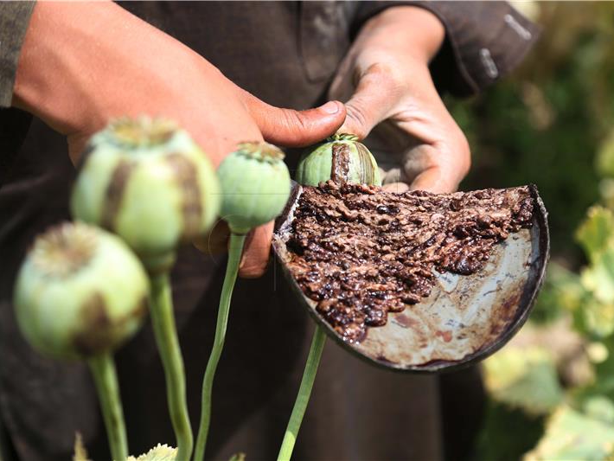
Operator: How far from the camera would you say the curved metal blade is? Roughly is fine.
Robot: 58 cm.
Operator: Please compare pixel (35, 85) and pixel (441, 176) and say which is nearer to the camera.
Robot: Pixel (35, 85).
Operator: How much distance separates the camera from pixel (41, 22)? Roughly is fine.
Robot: 55 cm.
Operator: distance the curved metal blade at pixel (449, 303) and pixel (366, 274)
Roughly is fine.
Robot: 4 cm.
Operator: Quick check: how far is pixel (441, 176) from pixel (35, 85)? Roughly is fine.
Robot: 26 cm.
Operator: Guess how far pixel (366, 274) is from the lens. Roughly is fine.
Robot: 59 cm.
